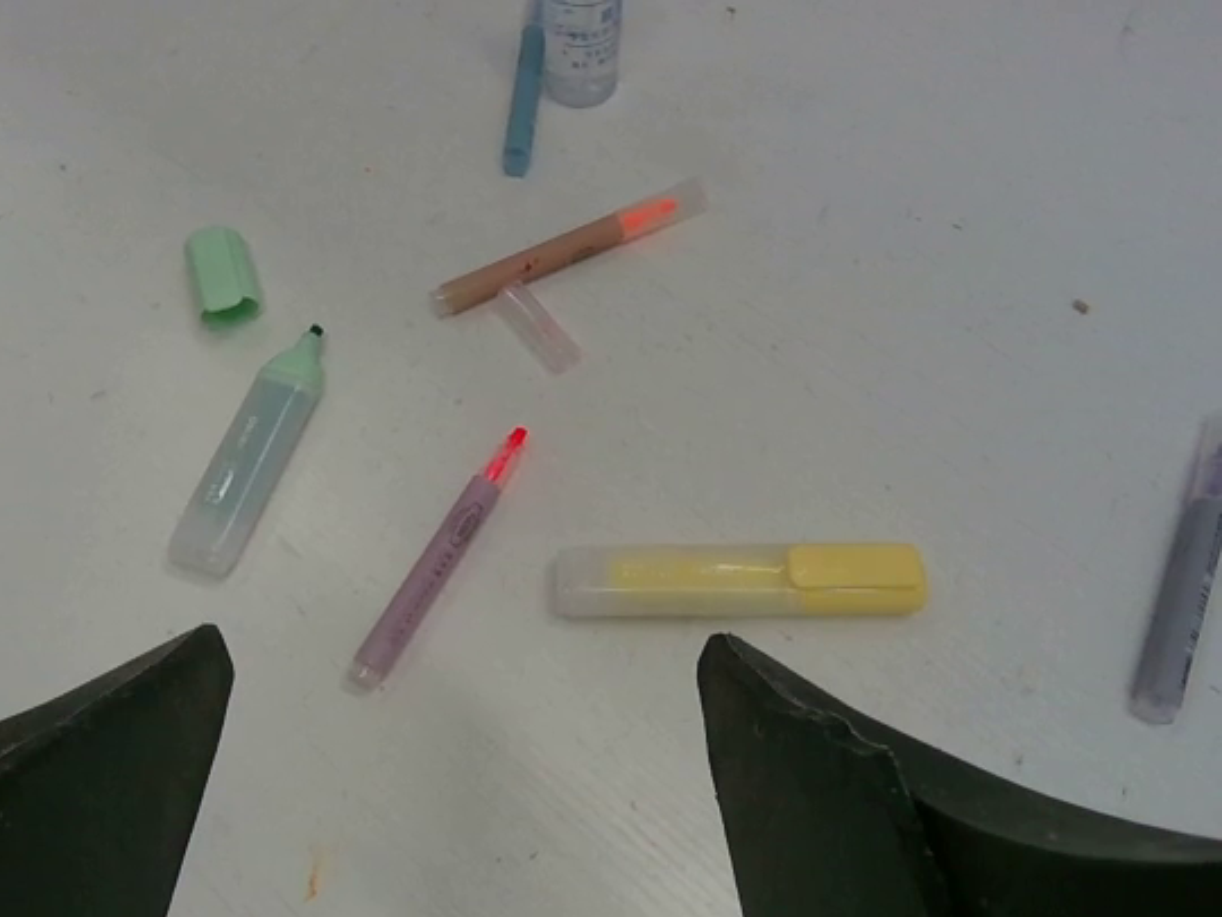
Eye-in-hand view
- Set the gripper width for the yellow highlighter: how wide is it? Roughly is fine.
- approx. 1 in
- Planning a pinch grasp on the green marker at (259, 442): how wide is it? Roughly is fine.
- approx. 1 in
- Estimate the true distance between the yellow highlighter at (732, 578) and the green marker at (259, 442). Roughly is fine.
- approx. 7 in
- what length is the green marker at (259, 442)
Roughly is fine.
- approx. 4 in
- Guess the length of the yellow highlighter. Roughly is fine.
- approx. 5 in
- The purple pen and the orange marker at (675, 204): which one is nearer to the camera?
- the purple pen
- What's the distance from my viewpoint to the yellow highlighter? Roughly is fine.
- approx. 11 in
- So how far away from us is the green marker at (259, 442) in this picture? Roughly is fine.
- approx. 12 in
